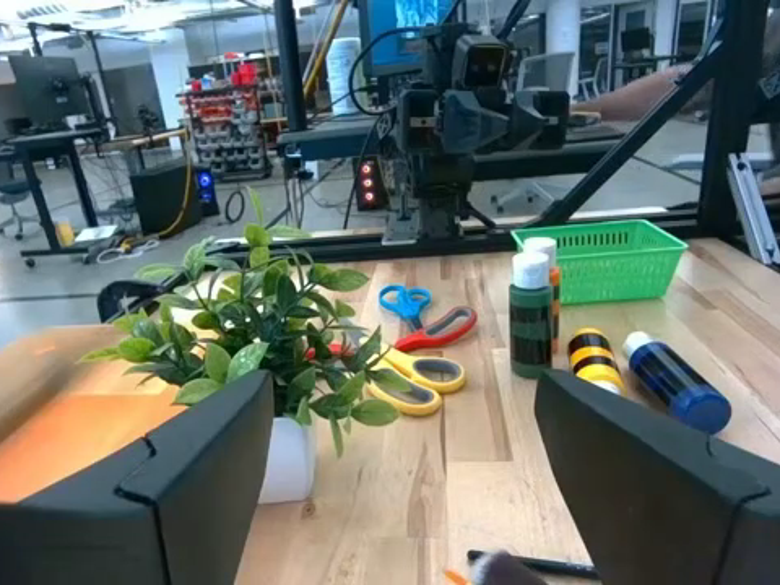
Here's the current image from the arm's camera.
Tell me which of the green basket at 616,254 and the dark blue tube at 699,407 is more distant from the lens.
The green basket.
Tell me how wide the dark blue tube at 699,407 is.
0.030 m.
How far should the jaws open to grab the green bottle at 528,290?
0.030 m.
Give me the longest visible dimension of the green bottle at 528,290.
0.102 m.
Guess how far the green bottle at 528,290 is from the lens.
0.403 m.
